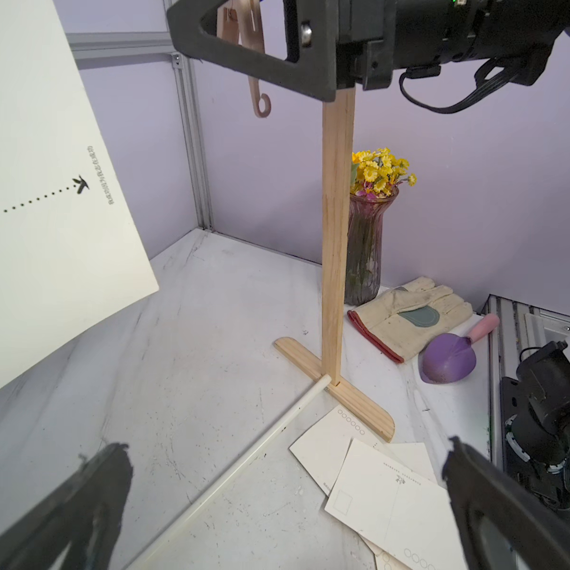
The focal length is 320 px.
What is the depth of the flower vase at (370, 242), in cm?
61.5
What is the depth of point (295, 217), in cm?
78.6
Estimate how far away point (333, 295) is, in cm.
39.0
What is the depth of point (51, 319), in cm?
16.6
